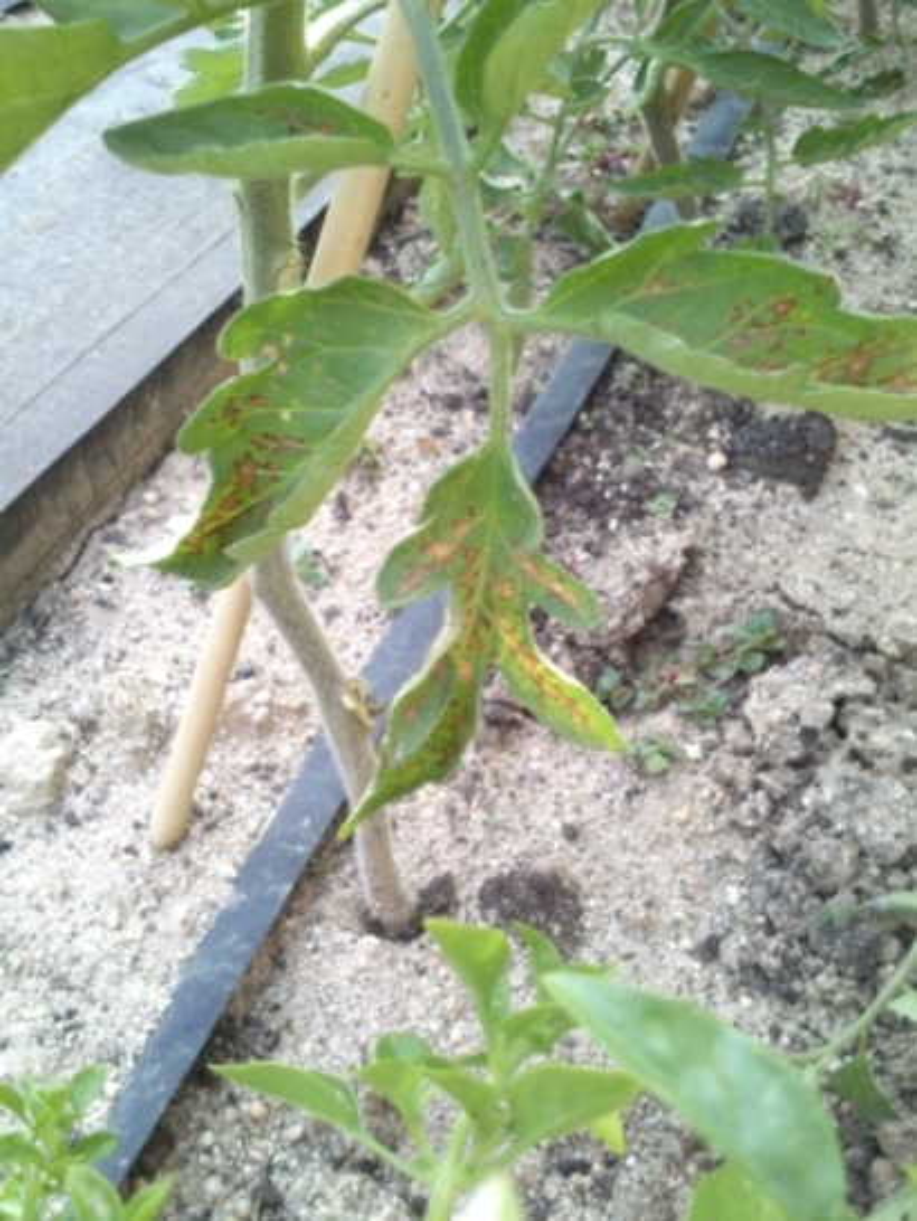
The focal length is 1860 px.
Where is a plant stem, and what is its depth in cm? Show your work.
Location: (341, 734)
Edge pixels: (273, 551), (408, 935)
Span in the image = √((408 - 273)² + (935 - 551)²) = 407 px
True span ≈ 15.2 cm
Depth = focal length · true span / span in the image = 1860 · 15.2 / 407 = 69.5 cm
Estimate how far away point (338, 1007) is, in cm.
76.4
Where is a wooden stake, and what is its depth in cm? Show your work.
Location: (200, 714)
Edge pixels: (159, 846), (242, 578)
Span in the image = √((242 - 159)² + (846 - 578)²) = 281 px
True span ≈ 11.4 cm
Depth = focal length · true span / span in the image = 1860 · 11.4 / 281 = 75.5 cm
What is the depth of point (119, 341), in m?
0.998
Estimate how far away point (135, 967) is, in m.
0.775
